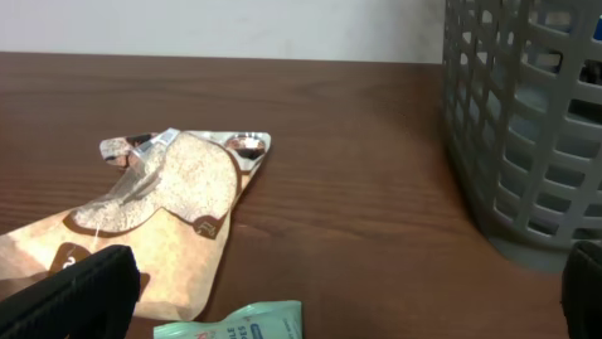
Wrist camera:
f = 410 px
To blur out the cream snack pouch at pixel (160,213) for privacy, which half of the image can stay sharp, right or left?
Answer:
right
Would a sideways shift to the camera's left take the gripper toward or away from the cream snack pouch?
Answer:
toward
